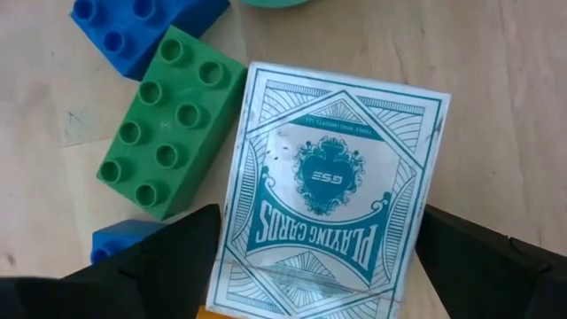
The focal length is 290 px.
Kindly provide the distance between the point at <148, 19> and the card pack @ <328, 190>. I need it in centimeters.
8.5 cm

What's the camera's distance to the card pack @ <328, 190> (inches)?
3.6 in

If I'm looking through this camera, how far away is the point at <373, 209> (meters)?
0.090 m

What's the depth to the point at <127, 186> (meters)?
0.105 m

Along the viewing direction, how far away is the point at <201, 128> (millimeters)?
99 mm

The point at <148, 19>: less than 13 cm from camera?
yes

